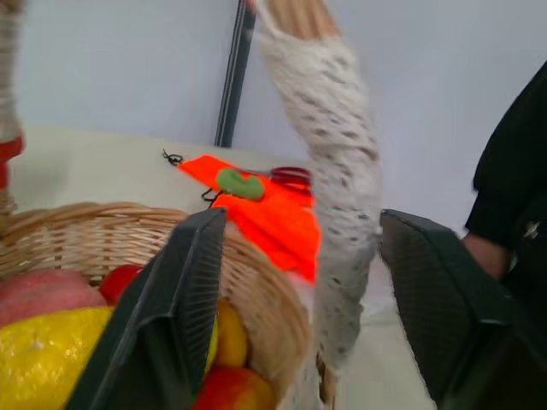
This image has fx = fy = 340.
Along the camera's viewing axis, point x=241, y=344 is 226 mm out.
From the camera's viewpoint, the closer of the yellow lemon at x=47, y=359 and the pink peach at x=38, y=291 is the yellow lemon.
Measured from the camera, point x=272, y=32 is 90 mm away.
Point x=261, y=394 sits 195 mm from the camera.
From the lens, point x=214, y=185 is about 524 mm away.
In this photo, of point x=391, y=253 and point x=224, y=370, the one closer to the camera is point x=391, y=253.
The depth at point x=239, y=329 is 231 mm.
Measured in 3D, the distance from the yellow lemon at x=47, y=359 to the pink peach at x=38, y=291 is 79 mm.
